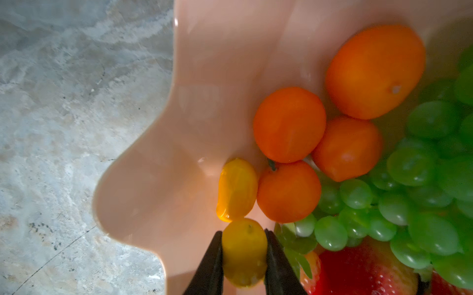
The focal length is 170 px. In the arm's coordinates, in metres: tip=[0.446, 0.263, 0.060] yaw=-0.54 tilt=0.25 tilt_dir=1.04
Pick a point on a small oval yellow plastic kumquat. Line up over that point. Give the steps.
Small oval yellow plastic kumquat: pixel (244, 255)
Where the gripper would land: (241, 240)
Error right in the picture ≈ 0.001 m
Error up in the picture ≈ 0.008 m (measured in the arm's xy plane; from this camera angle, the point appears below the landing spot)
Picture right, in the arm's axes = (cos(yaw), sin(yaw)) = (cos(-0.54), sin(-0.54)) = (0.858, -0.514)
Picture up, in the arm's axes = (-sin(yaw), cos(yaw)) = (0.514, 0.858)
Move = error right * picture right + error up * picture up = 0.001 * (0.858, -0.514) + 0.008 * (0.514, 0.858) = (0.005, 0.006) m
New position = tip + move = (0.446, 0.263) + (0.005, 0.006) = (0.451, 0.269) m
Distance to move = sqrt(0.005^2 + 0.006^2) = 0.008 m
Lined up to begin with (within 0.02 m)? 0.008 < 0.02, so yes
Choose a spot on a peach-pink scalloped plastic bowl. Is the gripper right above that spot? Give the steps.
Peach-pink scalloped plastic bowl: pixel (204, 76)
Where the gripper would land: (241, 240)
Error right in the picture ≈ -0.017 m
Error up in the picture ≈ 0.082 m
Picture right, in the arm's axes = (cos(yaw), sin(yaw)) = (cos(-0.54), sin(-0.54)) = (0.858, -0.514)
Picture up, in the arm's axes = (-sin(yaw), cos(yaw)) = (0.514, 0.858)
Move = error right * picture right + error up * picture up = -0.017 * (0.858, -0.514) + 0.082 * (0.514, 0.858) = (0.028, 0.079) m
New position = tip + move = (0.446, 0.263) + (0.028, 0.079) = (0.474, 0.342) m
Distance to move = sqrt(0.028^2 + 0.079^2) = 0.084 m
Lined up (within 0.02 m)? 0.084 >= 0.02, so no
